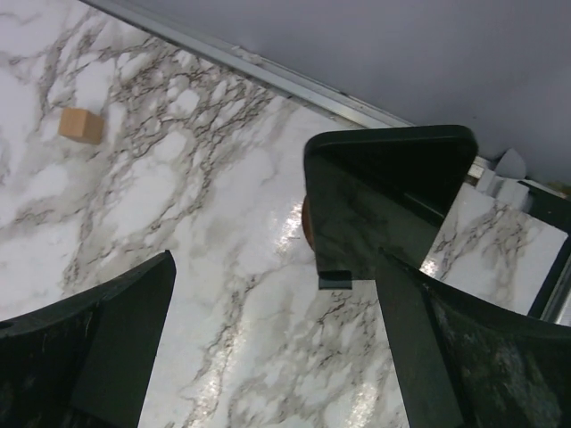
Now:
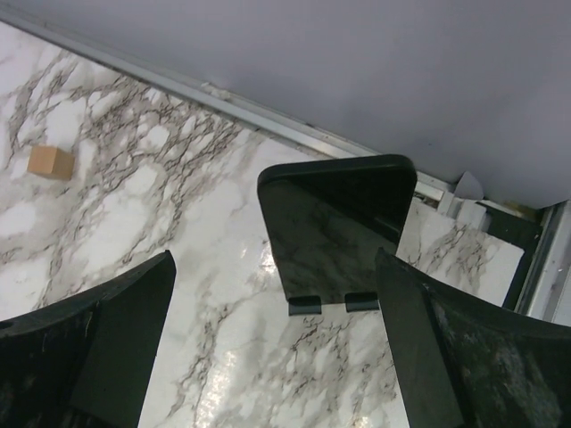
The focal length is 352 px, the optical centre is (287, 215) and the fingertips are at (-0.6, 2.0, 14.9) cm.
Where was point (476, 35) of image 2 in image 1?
out of view
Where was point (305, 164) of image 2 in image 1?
[349, 133]
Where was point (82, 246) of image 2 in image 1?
[111, 211]
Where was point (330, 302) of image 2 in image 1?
[360, 278]
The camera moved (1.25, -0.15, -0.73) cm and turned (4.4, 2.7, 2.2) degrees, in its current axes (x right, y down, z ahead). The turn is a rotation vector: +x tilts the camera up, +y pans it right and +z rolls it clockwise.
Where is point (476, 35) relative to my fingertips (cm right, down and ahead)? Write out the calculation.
Match in image 1: out of view, so can't triangulate
Depth by eye ≈ 18.1 cm
Right of the camera ≈ 9.9 cm
Down from the camera ≈ -9.5 cm
From the fingertips = (right, down, depth) - fingertips = (9.9, -9.5, 18.1) - (-0.6, 2.0, 14.9) = (10.5, -11.5, 3.2) cm
Would the fingertips close on that exact spot? no
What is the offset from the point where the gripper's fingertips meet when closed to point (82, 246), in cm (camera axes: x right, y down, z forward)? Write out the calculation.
Match in image 1: (111, 211)
Lens distortion: small
Without the rotation = (111, 211) rotated by (-4.4, -2.7, -2.2) degrees = (90, 246)
Shift in x = 90 - 82 = 8 px, too small to triangulate
Depth by eye ≈ 32.0 cm
Right of the camera ≈ -18.9 cm
Down from the camera ≈ 2.8 cm
From the fingertips = (right, down, depth) - fingertips = (-18.9, 2.8, 32.0) - (-0.6, 2.0, 14.9) = (-18.3, 0.8, 17.1) cm
Would the fingertips close on that exact spot? no
